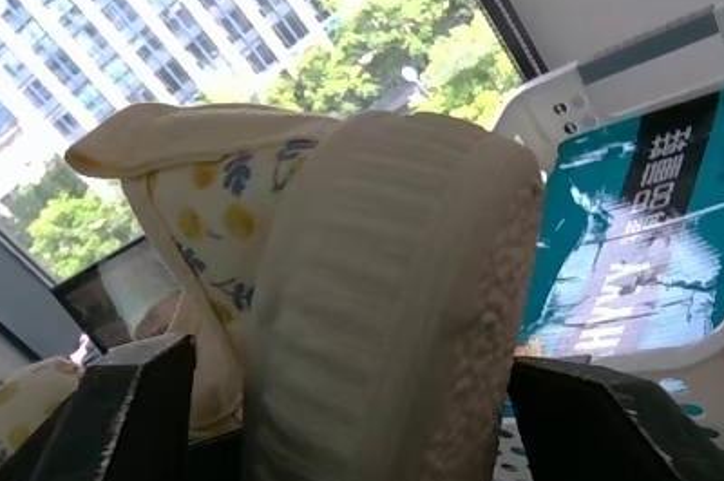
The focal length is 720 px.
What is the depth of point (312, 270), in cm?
9.0
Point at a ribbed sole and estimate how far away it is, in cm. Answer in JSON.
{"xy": [395, 270], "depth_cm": 8.3}
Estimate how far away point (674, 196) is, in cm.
41.9
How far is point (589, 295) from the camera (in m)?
0.414
